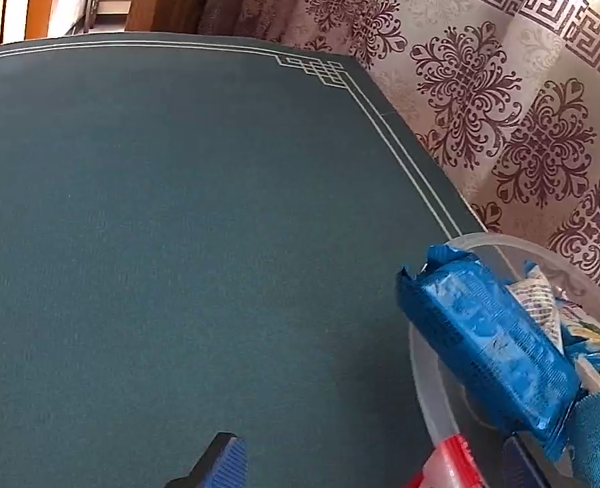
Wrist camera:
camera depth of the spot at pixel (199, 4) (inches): 29.4
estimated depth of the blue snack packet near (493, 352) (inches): 5.4
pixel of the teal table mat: (108, 259)
